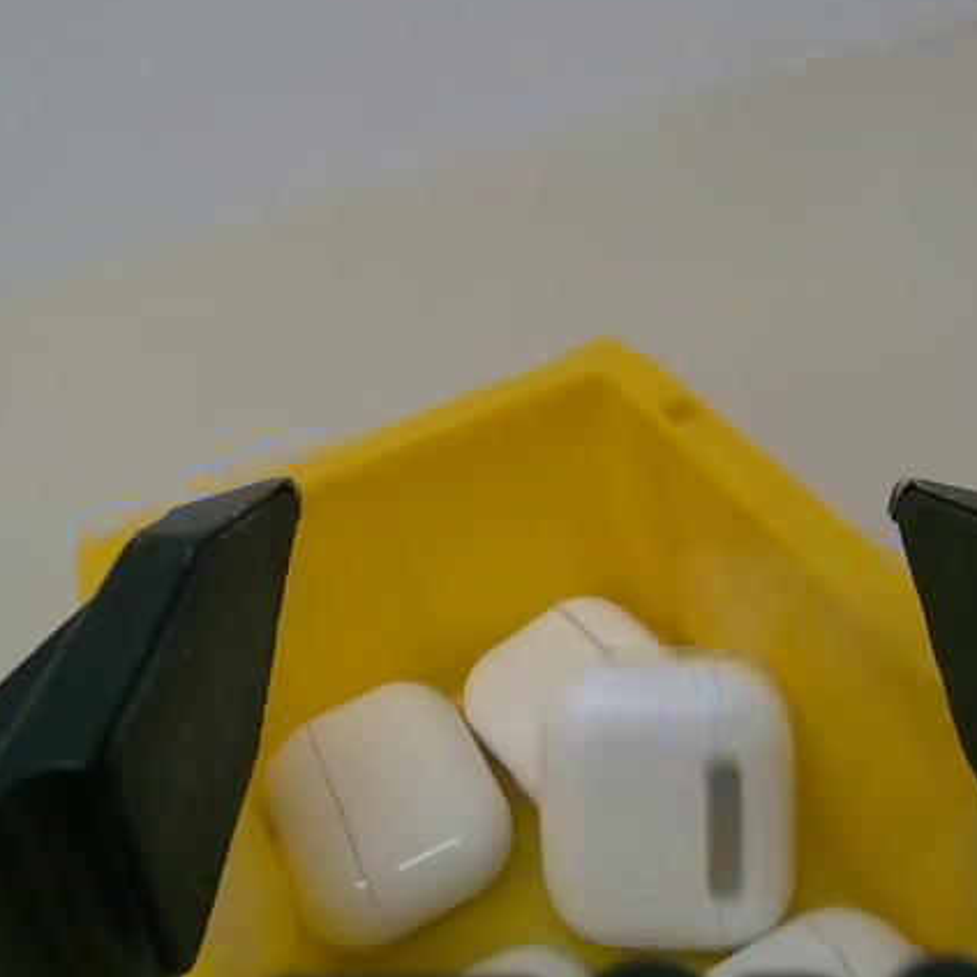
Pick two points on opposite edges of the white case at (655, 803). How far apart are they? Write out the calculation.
Real size ≈ 4.6 cm
Endpoints: (541, 803), (793, 803)
Size in pixels = 793 - 541 = 252 px
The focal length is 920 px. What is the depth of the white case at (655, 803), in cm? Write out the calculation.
Distance from the camera = focal length × real size / size in pixels = 920 × 4.6 / 252 = 16.8 cm
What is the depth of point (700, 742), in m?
0.164
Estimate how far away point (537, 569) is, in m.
0.215
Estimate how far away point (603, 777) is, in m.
0.166
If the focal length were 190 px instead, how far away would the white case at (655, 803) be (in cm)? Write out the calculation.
Distance from the camera = focal length × real size / size in pixels = 190 × 4.6 / 252 = 3.5 cm
